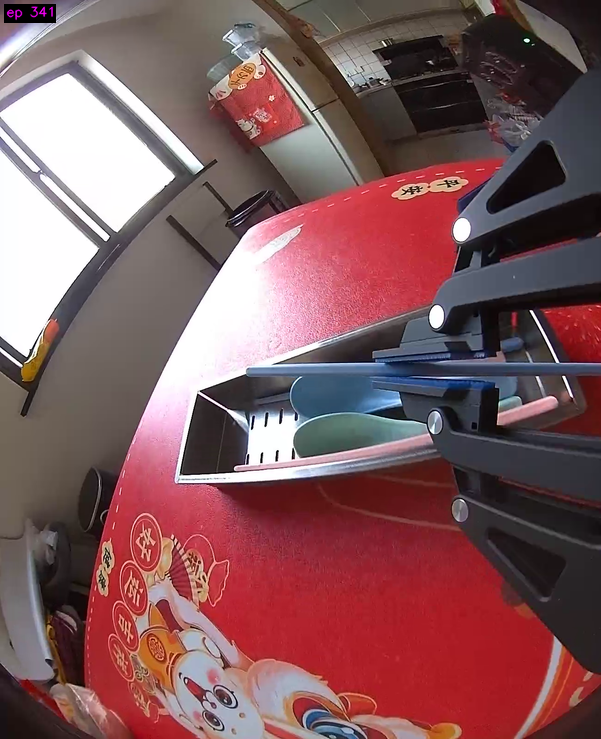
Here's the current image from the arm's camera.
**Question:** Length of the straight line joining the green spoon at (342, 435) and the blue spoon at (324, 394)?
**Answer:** They're about 3.1 cm apart.

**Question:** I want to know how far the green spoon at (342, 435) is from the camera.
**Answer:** Estimated at 17.6 cm.

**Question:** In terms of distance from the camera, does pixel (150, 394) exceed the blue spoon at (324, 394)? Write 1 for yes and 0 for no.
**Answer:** 1

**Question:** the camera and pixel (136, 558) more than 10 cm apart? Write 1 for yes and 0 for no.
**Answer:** 1

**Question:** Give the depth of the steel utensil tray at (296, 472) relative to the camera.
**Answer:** Estimated at 15.6 cm.

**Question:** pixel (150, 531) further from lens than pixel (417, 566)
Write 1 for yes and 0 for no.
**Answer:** 1

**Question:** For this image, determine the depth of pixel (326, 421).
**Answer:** The depth is 17.8 cm.

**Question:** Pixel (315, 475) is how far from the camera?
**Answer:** 14.9 cm, roughly.

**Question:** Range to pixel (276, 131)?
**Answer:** Depth: 120.0 cm.

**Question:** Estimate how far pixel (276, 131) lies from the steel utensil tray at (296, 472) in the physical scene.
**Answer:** Roughly 178.5 cm.

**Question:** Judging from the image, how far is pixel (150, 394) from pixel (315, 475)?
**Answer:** Somewhere around 110.9 cm.

